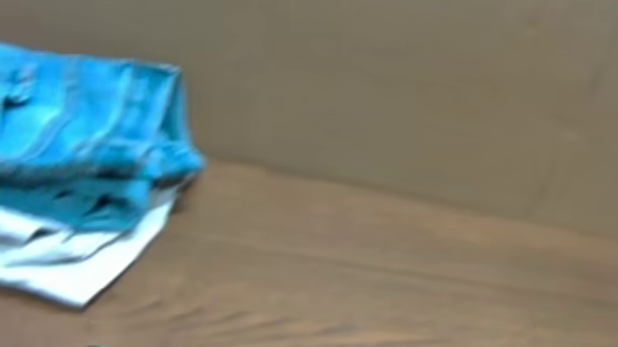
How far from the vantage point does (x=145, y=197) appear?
0.450 metres

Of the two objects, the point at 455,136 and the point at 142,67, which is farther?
the point at 455,136

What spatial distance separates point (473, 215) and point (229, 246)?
1.063 feet

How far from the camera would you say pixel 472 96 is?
0.598 metres

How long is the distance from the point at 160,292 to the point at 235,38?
0.932 feet

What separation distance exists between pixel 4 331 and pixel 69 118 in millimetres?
193

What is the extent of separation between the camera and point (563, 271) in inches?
22.61

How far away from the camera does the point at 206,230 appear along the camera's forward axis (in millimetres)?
500

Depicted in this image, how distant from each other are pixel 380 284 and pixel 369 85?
0.754 feet

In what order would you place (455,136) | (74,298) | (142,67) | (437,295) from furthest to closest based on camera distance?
(455,136) → (142,67) → (437,295) → (74,298)

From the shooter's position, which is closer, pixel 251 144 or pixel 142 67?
pixel 142 67

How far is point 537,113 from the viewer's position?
0.607 m

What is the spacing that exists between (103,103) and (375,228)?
0.292m

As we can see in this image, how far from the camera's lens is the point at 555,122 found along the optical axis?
0.612m

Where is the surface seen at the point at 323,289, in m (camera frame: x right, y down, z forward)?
(0.014, 0.100, 0.457)

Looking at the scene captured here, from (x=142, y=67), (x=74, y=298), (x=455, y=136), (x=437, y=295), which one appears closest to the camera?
(x=74, y=298)

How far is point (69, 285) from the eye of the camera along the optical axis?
1.256ft

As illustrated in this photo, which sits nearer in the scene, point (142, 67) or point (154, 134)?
point (154, 134)

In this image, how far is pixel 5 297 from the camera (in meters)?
0.380

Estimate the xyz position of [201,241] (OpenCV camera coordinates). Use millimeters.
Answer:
(-94, 61, 483)

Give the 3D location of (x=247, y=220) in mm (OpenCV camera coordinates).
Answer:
(-59, 47, 529)

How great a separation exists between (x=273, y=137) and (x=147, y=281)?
0.825 ft

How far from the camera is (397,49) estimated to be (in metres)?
0.574
